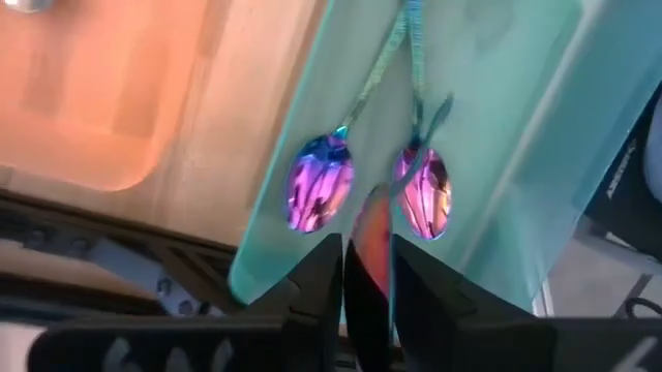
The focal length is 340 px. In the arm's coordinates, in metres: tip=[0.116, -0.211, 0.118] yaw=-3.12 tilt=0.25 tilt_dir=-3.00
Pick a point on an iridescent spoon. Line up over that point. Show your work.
Iridescent spoon: pixel (321, 176)
Going straight down, the gripper lands at: (312, 172)
Error right in the picture ~ 0.005 m
Error up in the picture ~ -0.002 m
Picture right, in the arm's axes = (cos(yaw), sin(yaw)) = (cos(-3.12), sin(-3.12)) = (-1.000, -0.022)
Picture up, in the arm's axes = (-sin(yaw), cos(yaw)) = (0.022, -1.000)
Move = error right * picture right + error up * picture up = 0.005 * (-1.000, -0.022) + (-0.002) * (0.022, -1.000) = (-0.005, 0.002) m
Goal = tip + move = (0.116, -0.211) + (-0.005, 0.002) = (0.111, -0.209) m
Distance to move = sqrt((-0.005)**2 + 0.002**2) = 0.005 m
Lined up already (within 0.02 m)? 0.005 < 0.02, so yes
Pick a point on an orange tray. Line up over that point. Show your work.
Orange tray: pixel (97, 55)
Going straight down, the gripper lands at: (312, 172)
Error right in the picture ~ -0.112 m
Error up in the picture ~ 0.066 m
Picture right, in the arm's axes = (cos(yaw), sin(yaw)) = (cos(-3.12), sin(-3.12)) = (-1.000, -0.022)
Picture up, in the arm's axes = (-sin(yaw), cos(yaw)) = (0.022, -1.000)
Move = error right * picture right + error up * picture up = -0.112 * (-1.000, -0.022) + 0.066 * (0.022, -1.000) = (0.113, -0.064) m
Goal = tip + move = (0.116, -0.211) + (0.113, -0.064) = (0.229, -0.275) m
Distance to move = sqrt(0.113**2 + (-0.064)**2) = 0.130 m
Lined up already (within 0.02 m)? 0.130 >= 0.02, so no
